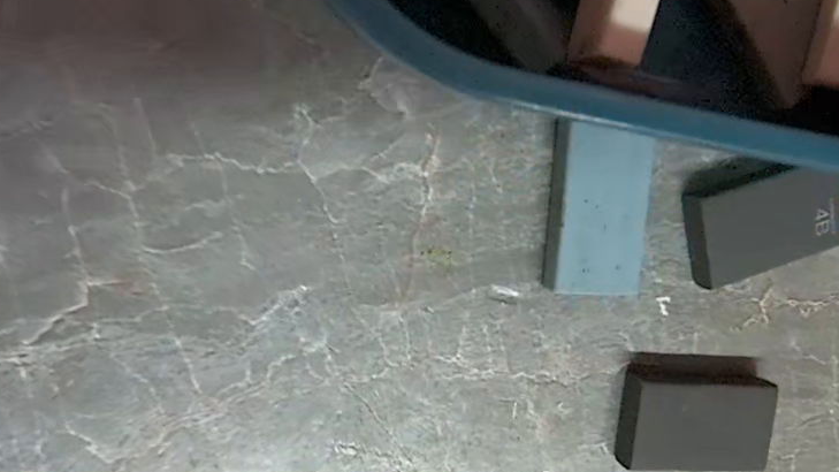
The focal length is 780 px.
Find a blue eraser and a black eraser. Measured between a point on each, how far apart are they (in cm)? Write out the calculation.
Blue eraser: at (597, 221), depth ≈ 20.1 cm
Black eraser: at (695, 412), depth ≈ 21.8 cm
Gap across the image ≈ 5.8 cm
Depth gap = 21.8 − 20.1 = 1.7 cm
Total distance = √(gap across the image² + depth gap²) = √(5.8² + 1.7²) = 6.0 cm
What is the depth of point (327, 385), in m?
0.202
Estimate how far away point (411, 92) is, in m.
0.193
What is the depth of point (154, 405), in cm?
19.3
